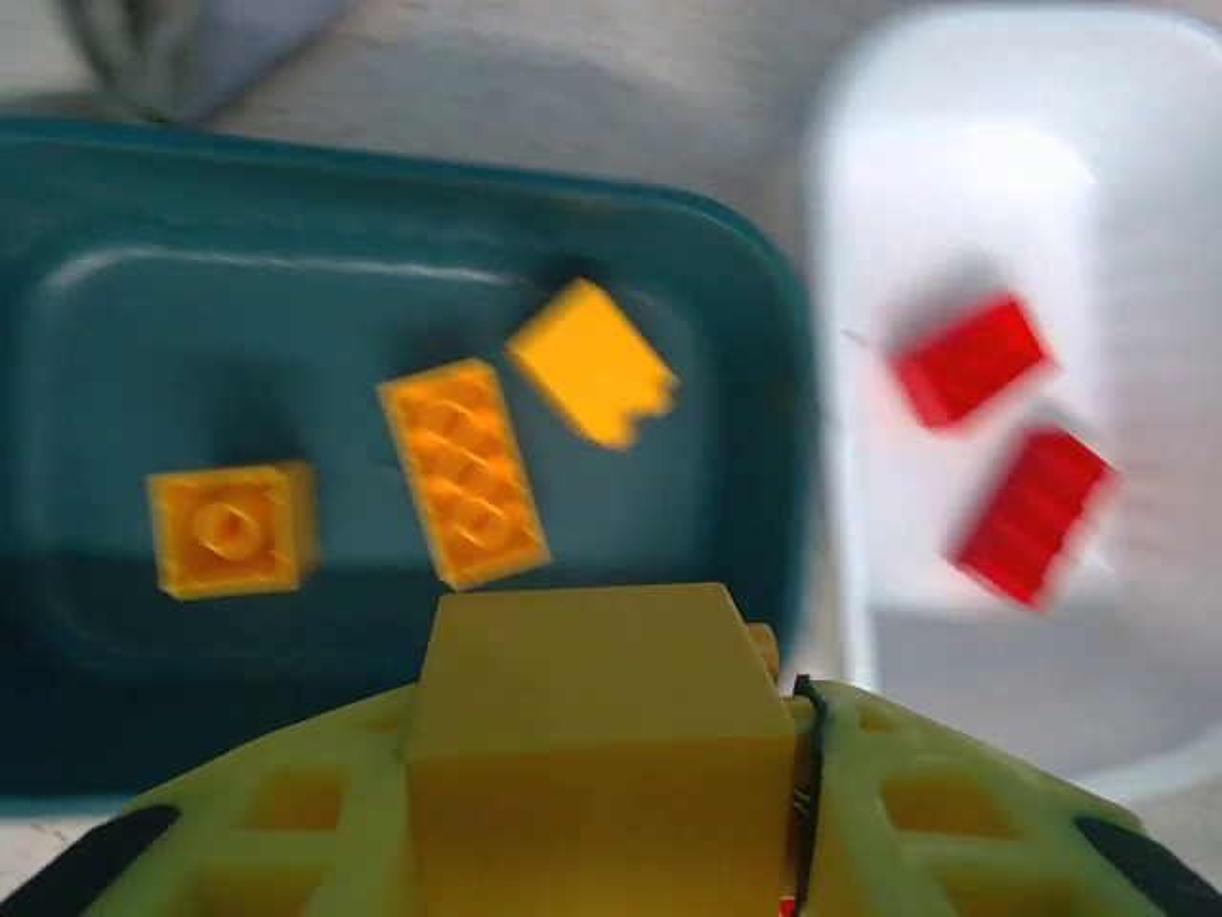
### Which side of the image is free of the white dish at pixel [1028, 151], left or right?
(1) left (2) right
1

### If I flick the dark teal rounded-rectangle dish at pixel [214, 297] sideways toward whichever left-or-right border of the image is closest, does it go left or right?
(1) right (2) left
2

